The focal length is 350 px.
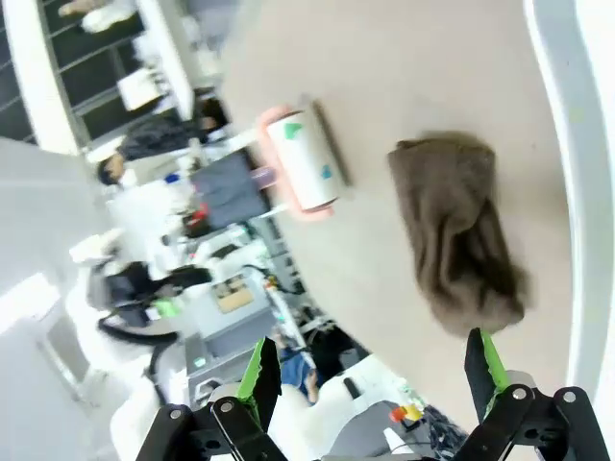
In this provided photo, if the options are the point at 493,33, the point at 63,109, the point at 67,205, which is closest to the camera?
the point at 493,33

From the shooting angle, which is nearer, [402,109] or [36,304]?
[402,109]

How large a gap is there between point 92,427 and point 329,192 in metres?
2.78

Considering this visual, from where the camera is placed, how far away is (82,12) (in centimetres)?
312.4

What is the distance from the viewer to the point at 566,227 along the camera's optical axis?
0.522ft

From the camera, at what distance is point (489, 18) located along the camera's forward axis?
0.453 feet

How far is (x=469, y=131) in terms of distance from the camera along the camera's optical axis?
19.8cm

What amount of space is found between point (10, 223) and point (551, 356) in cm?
332.1

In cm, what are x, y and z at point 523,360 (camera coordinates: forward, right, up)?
(23.8, 18.3, -9.9)

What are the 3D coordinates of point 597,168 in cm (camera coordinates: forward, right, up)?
(11.6, 13.4, 3.3)

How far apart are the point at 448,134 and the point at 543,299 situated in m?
0.13

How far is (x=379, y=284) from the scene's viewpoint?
0.46 meters

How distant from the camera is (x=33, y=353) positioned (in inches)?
72.76

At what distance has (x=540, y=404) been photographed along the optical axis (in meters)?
0.07

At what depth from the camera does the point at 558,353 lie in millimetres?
197

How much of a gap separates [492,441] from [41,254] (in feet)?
11.55

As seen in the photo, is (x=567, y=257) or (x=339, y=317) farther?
(x=339, y=317)

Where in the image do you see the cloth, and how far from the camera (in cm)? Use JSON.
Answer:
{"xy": [461, 240], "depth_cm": 22.2}
